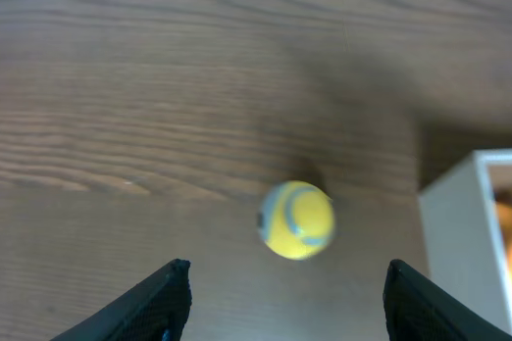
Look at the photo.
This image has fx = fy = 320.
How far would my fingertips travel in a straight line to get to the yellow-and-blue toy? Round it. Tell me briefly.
The straight-line distance between the gripper tips and the yellow-and-blue toy is 5 in.
